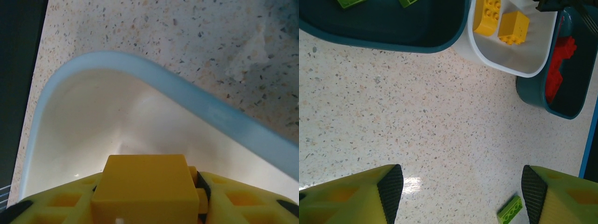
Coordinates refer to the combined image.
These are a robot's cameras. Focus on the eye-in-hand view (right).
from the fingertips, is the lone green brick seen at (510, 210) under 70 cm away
Yes.
